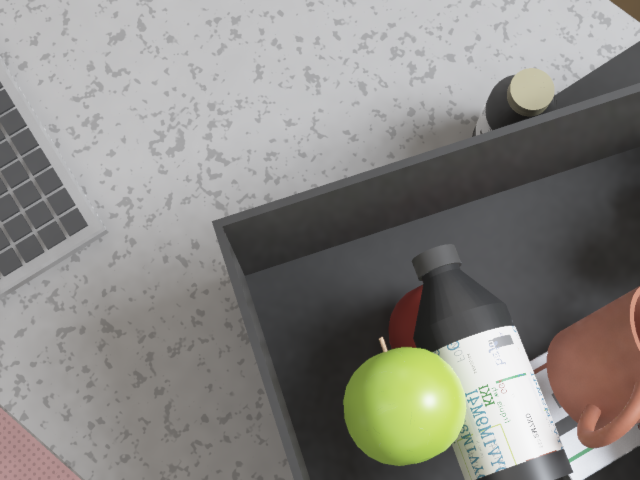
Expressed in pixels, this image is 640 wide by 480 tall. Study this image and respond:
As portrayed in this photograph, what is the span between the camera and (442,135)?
77.7 cm

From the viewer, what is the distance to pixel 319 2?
2.631 feet

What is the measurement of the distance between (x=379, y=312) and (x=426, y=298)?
4.73 inches

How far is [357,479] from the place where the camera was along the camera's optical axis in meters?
0.72

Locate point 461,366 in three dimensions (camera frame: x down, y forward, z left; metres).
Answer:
(0.077, 0.596, -0.086)

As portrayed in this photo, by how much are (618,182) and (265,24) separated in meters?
0.31

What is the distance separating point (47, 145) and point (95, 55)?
0.09 m

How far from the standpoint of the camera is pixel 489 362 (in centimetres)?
59.3

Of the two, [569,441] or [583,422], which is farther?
[569,441]

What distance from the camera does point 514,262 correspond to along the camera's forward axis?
75.0cm

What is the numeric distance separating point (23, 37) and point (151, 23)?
104 mm

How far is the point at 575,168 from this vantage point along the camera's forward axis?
2.513ft

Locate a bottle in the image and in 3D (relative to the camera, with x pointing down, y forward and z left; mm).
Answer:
[487, 375], at (81, 591, -101)

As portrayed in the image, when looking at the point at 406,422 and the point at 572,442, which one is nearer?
the point at 406,422

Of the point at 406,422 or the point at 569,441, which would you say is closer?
the point at 406,422

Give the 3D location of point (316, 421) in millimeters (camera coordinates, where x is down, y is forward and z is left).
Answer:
(134, 726, 3)

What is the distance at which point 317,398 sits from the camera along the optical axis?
0.73 m

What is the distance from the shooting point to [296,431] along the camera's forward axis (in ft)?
2.38
